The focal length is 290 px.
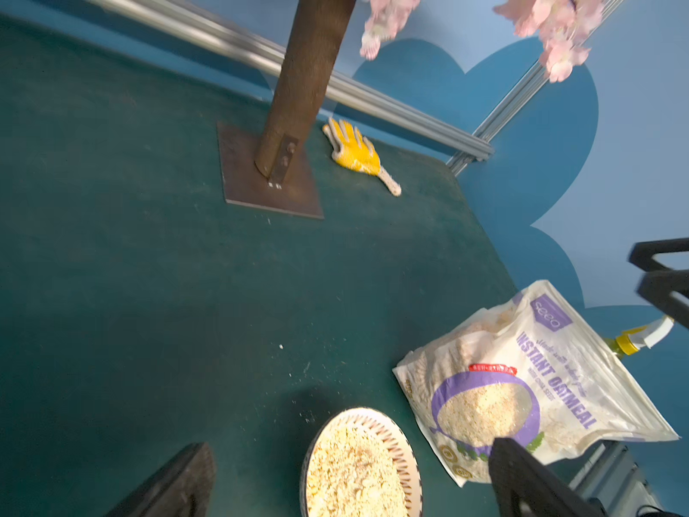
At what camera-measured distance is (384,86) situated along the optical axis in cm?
59.1

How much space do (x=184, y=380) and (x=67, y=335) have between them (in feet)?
0.290

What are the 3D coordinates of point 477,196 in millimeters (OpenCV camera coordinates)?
(355, -150, 777)

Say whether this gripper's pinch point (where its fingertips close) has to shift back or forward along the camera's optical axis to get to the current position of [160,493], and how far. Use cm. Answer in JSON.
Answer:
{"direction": "back", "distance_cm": 2.3}

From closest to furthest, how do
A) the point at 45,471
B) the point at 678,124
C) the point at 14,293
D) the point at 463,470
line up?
1. the point at 45,471
2. the point at 14,293
3. the point at 463,470
4. the point at 678,124

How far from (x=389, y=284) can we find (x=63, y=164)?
0.383 metres

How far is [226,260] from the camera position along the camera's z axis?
0.319 metres

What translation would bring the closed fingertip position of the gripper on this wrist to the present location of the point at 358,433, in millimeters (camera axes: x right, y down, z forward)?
(11, 91, 160)

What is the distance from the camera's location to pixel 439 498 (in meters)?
0.304

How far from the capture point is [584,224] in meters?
0.604

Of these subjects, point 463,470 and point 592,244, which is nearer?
point 463,470

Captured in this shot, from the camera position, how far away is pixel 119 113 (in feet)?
1.139

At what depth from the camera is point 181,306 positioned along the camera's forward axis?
27.1cm

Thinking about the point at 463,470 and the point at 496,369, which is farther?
the point at 463,470

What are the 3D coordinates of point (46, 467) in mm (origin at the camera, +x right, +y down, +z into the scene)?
(-192, 126, 181)

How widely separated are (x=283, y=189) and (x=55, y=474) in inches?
13.25

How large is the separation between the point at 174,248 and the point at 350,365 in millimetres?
221

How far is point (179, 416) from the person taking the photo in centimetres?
22.8

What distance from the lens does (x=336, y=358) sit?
0.326 meters

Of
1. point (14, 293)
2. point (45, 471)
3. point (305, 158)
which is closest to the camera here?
point (45, 471)

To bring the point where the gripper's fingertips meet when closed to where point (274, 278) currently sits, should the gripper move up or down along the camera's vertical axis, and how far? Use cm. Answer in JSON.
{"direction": "up", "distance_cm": 3.4}

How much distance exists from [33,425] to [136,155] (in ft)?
0.825

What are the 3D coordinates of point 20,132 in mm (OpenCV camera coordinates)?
(-297, -108, 283)

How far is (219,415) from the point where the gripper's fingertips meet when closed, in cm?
19.8

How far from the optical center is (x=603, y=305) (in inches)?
22.57

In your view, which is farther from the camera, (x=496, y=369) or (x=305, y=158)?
(x=305, y=158)

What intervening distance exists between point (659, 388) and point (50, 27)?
1053 mm
